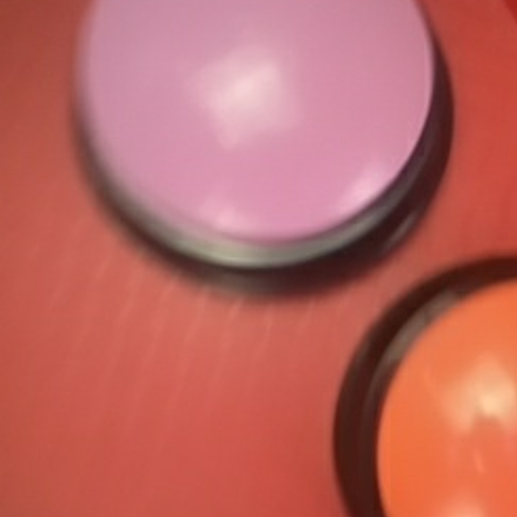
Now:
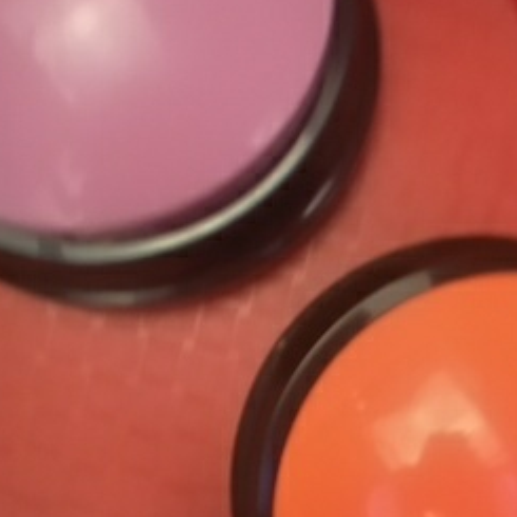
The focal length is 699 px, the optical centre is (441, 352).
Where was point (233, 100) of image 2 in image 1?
[357, 153]
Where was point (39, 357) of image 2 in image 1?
[191, 332]
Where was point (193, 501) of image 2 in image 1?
[299, 445]
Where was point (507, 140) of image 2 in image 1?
out of view
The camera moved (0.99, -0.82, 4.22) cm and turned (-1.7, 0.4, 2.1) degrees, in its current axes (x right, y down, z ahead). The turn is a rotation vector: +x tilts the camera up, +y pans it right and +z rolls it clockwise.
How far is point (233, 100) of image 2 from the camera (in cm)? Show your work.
Same point in image 1: (357, 153)
Lens distortion: small
With the camera's turn undone = (357, 153) rotated by (1.7, -0.4, -2.1) degrees = (344, 134)
Disparity in x = 344 - 233 = 111 px
Pixels from centre = 344 - 441 = -97 px
Depth = (focal length · move right - pixels from centre · move ahead) / disparity = (699 · 0.99 - (-97) · 4.22) / 111 = (692.01 - (-409.34)) / 111 = 1101.35 / 111 = 9.9 cm
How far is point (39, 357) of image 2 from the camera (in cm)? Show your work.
Same point in image 1: (191, 332)
Lens distortion: too large to triangulate
Depth ≈ 11.7 cm
